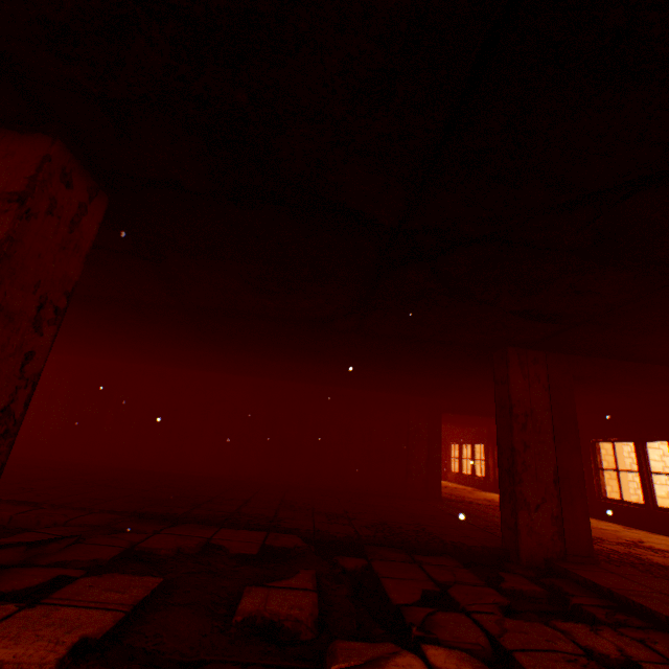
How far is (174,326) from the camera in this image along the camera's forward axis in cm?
571

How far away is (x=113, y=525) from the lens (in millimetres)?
3586

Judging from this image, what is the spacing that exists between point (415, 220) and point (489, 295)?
155cm

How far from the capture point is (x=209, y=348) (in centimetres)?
690

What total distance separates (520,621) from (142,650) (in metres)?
2.49

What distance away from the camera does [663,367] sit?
4.99 metres

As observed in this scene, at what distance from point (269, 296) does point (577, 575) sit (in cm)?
465

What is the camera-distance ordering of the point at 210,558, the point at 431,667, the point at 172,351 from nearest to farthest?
the point at 431,667
the point at 210,558
the point at 172,351

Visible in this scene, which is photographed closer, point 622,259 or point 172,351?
point 622,259

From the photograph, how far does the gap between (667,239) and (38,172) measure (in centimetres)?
426

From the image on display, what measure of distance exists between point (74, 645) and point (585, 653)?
2.91 meters

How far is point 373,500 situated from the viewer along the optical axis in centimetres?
739

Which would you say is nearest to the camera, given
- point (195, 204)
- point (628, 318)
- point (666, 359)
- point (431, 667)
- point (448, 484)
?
point (431, 667)

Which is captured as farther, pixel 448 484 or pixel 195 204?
pixel 448 484

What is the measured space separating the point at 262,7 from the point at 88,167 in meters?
1.95

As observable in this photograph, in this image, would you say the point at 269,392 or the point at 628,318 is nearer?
the point at 628,318

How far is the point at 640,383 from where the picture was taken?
4.89 meters

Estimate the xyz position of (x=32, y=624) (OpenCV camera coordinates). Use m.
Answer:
(-1.55, 1.49, 1.72)

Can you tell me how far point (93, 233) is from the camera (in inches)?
100

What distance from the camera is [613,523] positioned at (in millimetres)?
8008

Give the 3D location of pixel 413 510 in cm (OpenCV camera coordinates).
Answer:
(154, 344, 654)

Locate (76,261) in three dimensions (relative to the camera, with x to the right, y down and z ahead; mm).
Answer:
(-1858, -524, 2412)

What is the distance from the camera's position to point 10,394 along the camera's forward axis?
2020 millimetres
